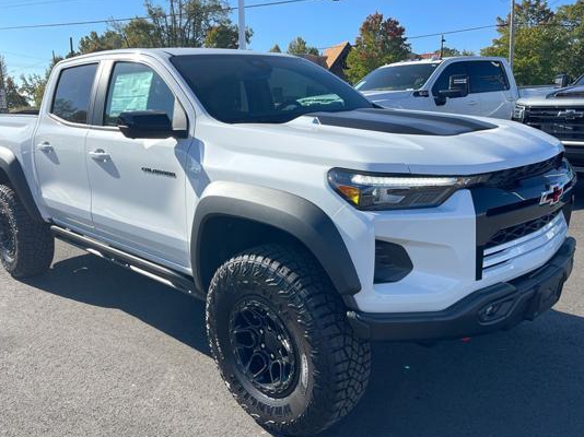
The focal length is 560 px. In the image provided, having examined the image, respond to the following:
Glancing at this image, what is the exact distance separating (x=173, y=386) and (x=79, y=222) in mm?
1603

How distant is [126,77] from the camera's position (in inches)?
148

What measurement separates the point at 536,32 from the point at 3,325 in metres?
48.6

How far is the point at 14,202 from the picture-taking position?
483 cm

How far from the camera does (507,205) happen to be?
2.51 m

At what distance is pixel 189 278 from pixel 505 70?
29.9 feet

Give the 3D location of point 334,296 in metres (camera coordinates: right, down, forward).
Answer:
(0.19, 0.35, 2.52)

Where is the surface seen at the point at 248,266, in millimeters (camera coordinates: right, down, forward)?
(-205, 225, 2664)

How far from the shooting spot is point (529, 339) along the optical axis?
3766mm

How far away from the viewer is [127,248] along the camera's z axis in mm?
3748

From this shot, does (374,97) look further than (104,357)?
Yes

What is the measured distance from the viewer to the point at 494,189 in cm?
249

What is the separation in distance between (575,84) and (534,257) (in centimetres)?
662

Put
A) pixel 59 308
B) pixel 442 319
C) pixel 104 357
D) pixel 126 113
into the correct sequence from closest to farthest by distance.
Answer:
pixel 442 319 → pixel 126 113 → pixel 104 357 → pixel 59 308

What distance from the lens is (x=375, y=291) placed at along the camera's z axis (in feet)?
7.78

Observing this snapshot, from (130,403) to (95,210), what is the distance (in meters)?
1.43

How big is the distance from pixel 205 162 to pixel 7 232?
312cm

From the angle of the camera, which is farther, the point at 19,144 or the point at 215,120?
the point at 19,144

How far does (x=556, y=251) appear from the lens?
2.96 meters

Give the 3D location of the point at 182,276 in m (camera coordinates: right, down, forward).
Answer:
(-0.65, 0.35, 3.31)

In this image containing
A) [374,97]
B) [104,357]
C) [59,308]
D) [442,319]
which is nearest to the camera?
[442,319]

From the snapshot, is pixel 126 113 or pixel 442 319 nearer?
pixel 442 319

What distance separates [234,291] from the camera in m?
2.77
